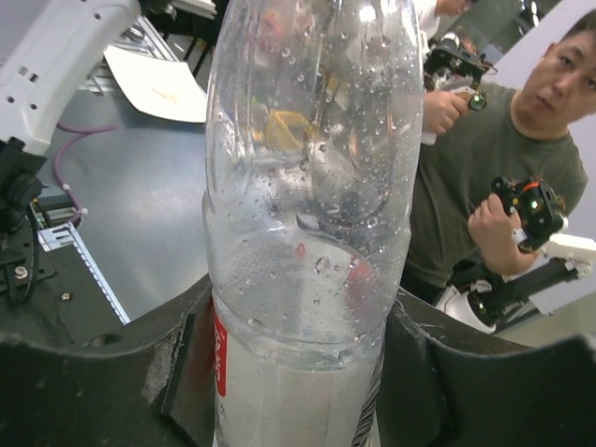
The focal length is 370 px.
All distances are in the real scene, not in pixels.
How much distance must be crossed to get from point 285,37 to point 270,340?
6.4 centimetres

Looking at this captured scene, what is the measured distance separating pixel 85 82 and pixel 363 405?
80.3 cm

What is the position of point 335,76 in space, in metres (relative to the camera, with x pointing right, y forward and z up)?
(0.008, 0.073, 0.029)

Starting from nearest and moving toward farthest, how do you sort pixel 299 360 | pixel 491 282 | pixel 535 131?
1. pixel 299 360
2. pixel 535 131
3. pixel 491 282

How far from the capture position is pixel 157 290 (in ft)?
1.726

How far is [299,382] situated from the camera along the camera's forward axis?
84 mm

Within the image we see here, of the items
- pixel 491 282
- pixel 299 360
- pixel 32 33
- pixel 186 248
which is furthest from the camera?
pixel 491 282

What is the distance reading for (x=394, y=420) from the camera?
0.320 feet

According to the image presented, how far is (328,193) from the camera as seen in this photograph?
0.255 feet

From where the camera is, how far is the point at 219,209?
0.275ft

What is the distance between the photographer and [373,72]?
0.075 meters

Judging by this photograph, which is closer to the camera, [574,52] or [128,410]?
[128,410]

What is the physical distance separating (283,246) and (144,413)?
4.1 centimetres

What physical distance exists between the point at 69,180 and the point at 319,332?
585 mm

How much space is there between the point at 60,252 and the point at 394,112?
51.4cm

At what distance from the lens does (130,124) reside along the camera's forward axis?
70.5cm

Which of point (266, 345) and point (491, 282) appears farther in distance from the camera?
point (491, 282)

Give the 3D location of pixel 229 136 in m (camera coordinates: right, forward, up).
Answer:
(-0.015, 0.079, 0.019)

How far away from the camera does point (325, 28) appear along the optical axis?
7.1cm

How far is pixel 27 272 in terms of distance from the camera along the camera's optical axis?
0.427m

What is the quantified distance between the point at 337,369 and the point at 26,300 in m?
0.459

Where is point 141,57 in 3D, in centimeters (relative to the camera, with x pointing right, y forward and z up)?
(-35.5, 83.3, 37.7)

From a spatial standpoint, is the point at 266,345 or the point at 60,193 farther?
the point at 60,193
